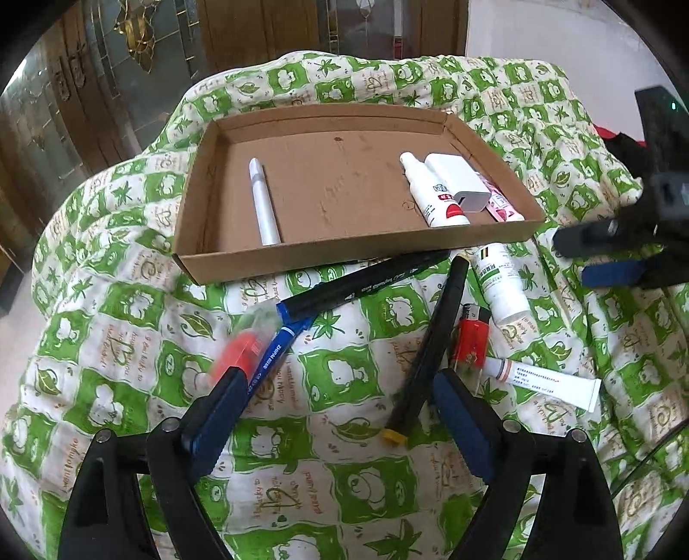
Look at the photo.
Which of these two is further from the camera: the spot at pixel [297, 201], the spot at pixel [145, 152]? Answer in a sentence.
The spot at pixel [145, 152] is deeper.
I'd like to know the distance between the spot at pixel [145, 152] and the spot at pixel [297, 201]. Tell me briefly.
Straight line: 10.3 inches.
the depth at the spot at pixel [123, 227]? Tell me briefly.
About 6.9 inches.
depth from camera for the spot at pixel [319, 139]
Tell me briefly.
10.2 inches.
What's the depth to the spot at pixel [324, 222]? Tell me briefly.
Approximately 7.7 inches.
For this image, is the camera closer to the spot at pixel [261, 228] or not, when compared with the spot at pixel [342, 477]? (Y/N)
N
